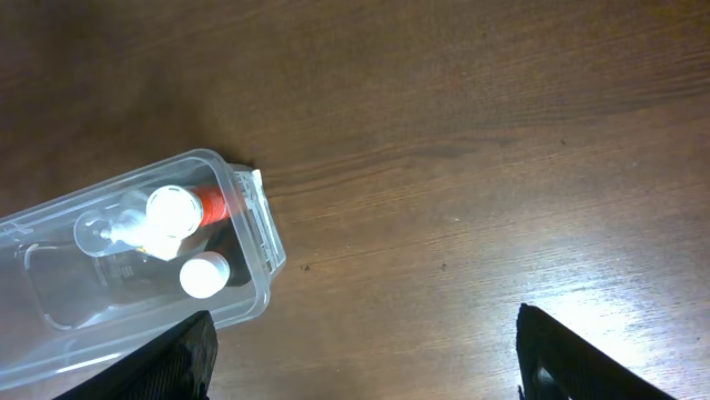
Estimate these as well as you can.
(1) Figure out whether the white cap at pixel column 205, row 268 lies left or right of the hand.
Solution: Left
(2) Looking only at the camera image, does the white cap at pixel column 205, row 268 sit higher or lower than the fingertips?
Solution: Higher
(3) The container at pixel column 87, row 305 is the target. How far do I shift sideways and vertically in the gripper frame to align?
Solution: Left: 294 mm; down: 199 mm
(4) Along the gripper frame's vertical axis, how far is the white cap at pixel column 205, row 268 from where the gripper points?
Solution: Down: 78 mm
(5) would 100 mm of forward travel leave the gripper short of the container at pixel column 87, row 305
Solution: Yes
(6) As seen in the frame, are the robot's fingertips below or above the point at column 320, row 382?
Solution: Above
